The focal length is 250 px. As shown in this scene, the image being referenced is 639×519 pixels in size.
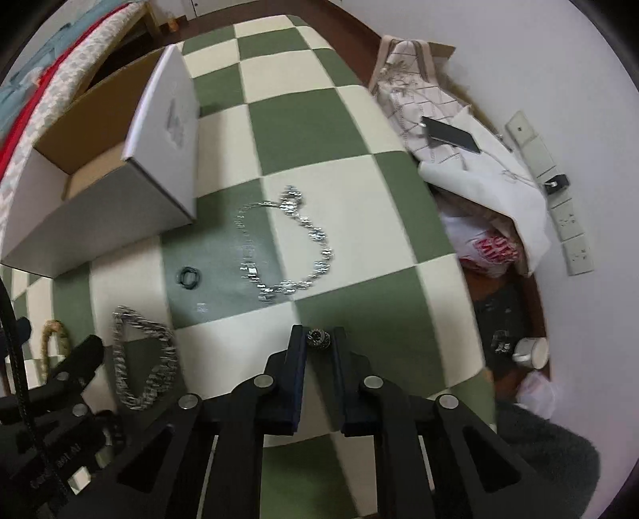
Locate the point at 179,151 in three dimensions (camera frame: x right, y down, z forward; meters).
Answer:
(-0.083, -0.071, 0.117)

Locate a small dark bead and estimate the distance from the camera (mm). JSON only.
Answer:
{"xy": [318, 337], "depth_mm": 125}

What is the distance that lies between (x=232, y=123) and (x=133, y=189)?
10.3cm

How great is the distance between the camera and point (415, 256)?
141 millimetres

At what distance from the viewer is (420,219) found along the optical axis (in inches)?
5.74

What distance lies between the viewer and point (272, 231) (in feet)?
0.460

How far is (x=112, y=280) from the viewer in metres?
0.130

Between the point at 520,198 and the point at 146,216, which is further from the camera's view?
the point at 520,198

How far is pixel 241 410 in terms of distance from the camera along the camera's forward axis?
60 mm

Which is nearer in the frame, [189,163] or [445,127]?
[189,163]

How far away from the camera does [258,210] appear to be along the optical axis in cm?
14.3

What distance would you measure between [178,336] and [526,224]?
1.837ft

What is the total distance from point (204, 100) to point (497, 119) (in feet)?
2.417

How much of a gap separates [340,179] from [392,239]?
0.050m

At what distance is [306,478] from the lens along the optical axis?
4.40 inches

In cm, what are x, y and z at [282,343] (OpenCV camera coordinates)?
(-1.9, 3.9, 12.9)

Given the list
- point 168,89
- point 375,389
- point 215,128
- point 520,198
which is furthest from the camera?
point 520,198

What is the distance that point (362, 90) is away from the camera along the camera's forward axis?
168mm
